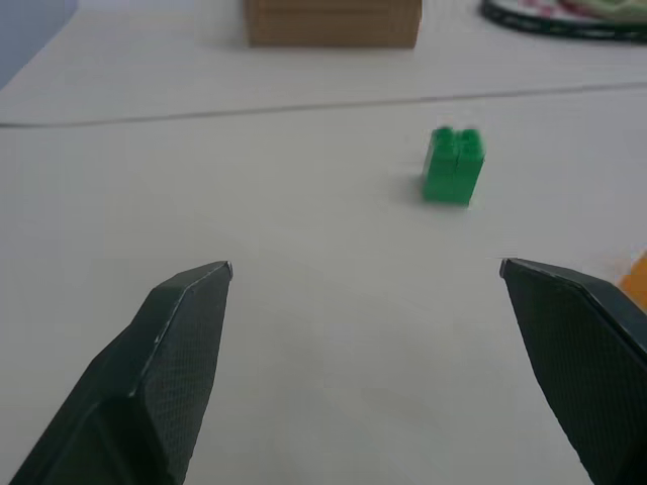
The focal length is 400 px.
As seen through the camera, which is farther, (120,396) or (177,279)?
(177,279)

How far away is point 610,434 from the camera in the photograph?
0.063 metres

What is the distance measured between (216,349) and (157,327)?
25 mm

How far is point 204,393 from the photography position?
0.254 ft

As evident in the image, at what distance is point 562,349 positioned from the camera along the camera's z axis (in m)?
0.075

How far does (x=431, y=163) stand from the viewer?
221 mm

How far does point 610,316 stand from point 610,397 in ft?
0.042

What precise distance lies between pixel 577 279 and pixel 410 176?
18.2 cm

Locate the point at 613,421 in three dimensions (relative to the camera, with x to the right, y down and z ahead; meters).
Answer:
(0.046, 0.029, 0.063)

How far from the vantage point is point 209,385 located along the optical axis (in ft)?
0.268

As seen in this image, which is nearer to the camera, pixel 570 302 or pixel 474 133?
pixel 570 302

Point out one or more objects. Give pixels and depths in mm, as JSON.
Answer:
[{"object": "green cube", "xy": [452, 165], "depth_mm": 218}]

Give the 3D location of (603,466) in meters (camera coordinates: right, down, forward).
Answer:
(0.046, 0.036, 0.064)

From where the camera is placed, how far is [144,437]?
0.190 ft

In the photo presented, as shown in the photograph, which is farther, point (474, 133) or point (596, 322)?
point (474, 133)

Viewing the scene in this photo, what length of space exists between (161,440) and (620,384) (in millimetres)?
71

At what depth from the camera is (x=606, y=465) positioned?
0.064 m

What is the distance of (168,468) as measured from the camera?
6.1 cm
